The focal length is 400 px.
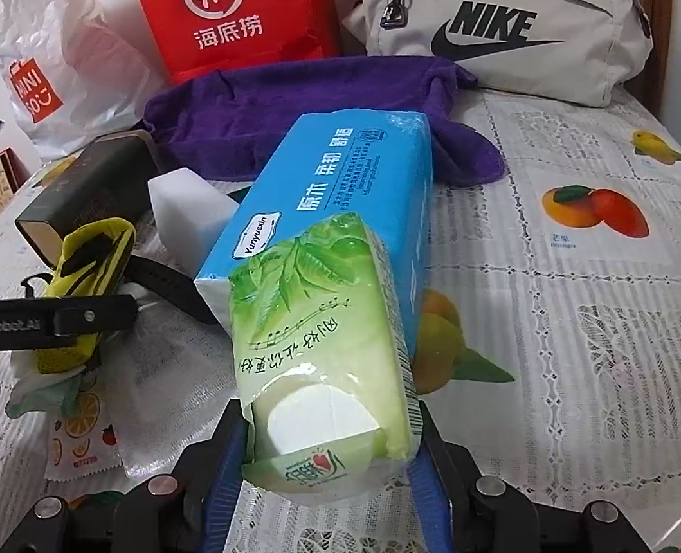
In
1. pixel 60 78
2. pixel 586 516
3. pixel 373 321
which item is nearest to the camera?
pixel 586 516

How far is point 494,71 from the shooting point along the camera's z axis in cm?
36.6

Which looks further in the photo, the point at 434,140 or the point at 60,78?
the point at 60,78

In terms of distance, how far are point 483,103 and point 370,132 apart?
218 mm

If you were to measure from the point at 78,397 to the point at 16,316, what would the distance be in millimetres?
83

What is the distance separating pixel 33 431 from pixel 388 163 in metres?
0.256

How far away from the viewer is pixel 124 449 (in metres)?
0.161

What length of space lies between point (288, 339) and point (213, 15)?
1.559 feet

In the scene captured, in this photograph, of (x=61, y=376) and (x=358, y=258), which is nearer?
(x=358, y=258)

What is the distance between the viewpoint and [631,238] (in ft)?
0.687

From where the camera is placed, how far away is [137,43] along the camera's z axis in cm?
48.0

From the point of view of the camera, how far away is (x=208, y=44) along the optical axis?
1.422ft

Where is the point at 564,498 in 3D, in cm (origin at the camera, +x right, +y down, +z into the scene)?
(9.0, 8.5, 12.0)

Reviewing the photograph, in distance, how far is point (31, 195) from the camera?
0.430m

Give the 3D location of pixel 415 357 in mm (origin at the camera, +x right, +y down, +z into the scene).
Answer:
(35, 37, 179)

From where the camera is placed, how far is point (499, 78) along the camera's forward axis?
14.57 inches

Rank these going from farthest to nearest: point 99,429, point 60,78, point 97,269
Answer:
point 60,78 > point 97,269 > point 99,429

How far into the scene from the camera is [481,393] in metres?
0.160

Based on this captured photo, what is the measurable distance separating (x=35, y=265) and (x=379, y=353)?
37.0 cm

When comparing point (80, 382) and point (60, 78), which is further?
point (60, 78)

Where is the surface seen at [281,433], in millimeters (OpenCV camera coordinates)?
(-15, 41, 96)

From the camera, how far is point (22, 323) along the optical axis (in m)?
0.124

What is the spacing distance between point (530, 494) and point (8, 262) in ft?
1.610
